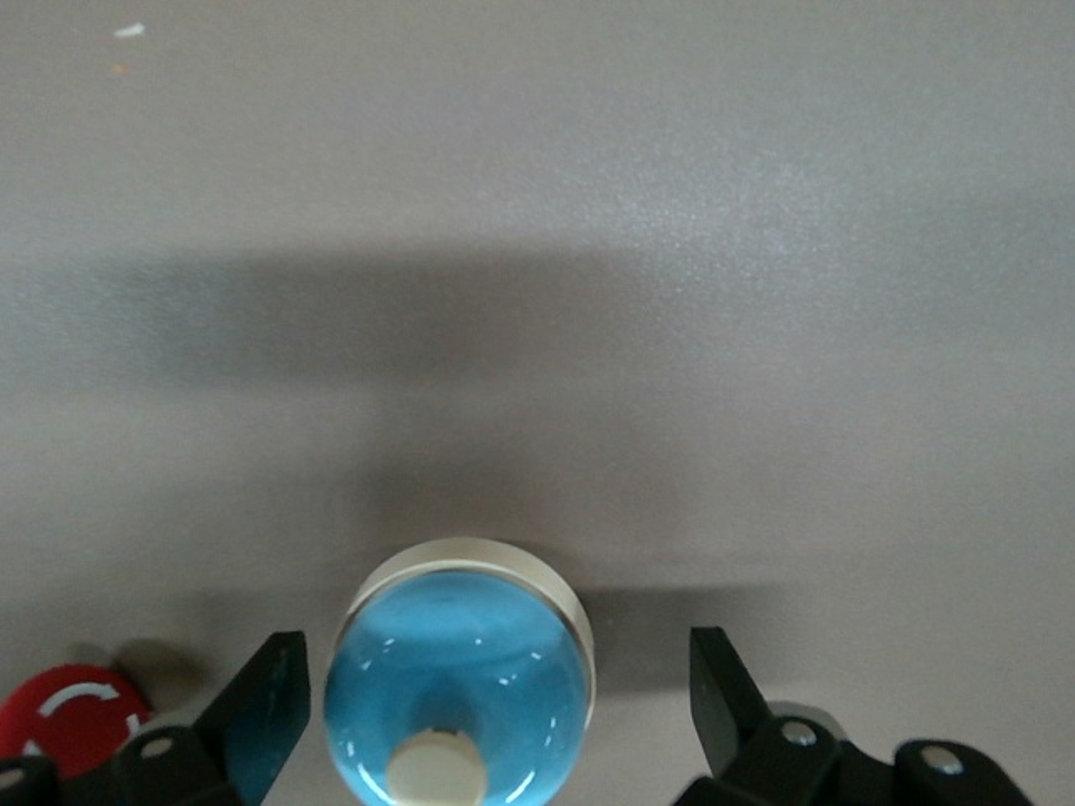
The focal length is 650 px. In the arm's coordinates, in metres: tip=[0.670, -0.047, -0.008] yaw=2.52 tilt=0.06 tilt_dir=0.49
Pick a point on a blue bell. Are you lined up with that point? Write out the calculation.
Blue bell: pixel (457, 682)
Going straight down, the gripper lands at: (498, 642)
Error right in the image ≈ -0.005 m
Error up in the image ≈ 0.011 m, after correcting for the viewing angle (in raw pixels, the point is below the landing spot)
Image right, in the arm's axes = (cos(yaw), sin(yaw)) = (cos(2.52), sin(2.52)) = (-0.813, 0.582)
Image up, in the arm's axes = (-sin(yaw), cos(yaw)) = (-0.582, -0.813)
Move = error right × image right + error up × image up = -0.005 × (-0.813, 0.582) + 0.011 × (-0.582, -0.813) = (-0.002, -0.012) m
Target = tip + move = (0.670, -0.047) + (-0.002, -0.012) = (0.668, -0.059) m
Length of the move = √((-0.002)² + (-0.012)²) = 0.012 m
Lined up (within 0.02 m)? 0.012 < 0.02, so yes
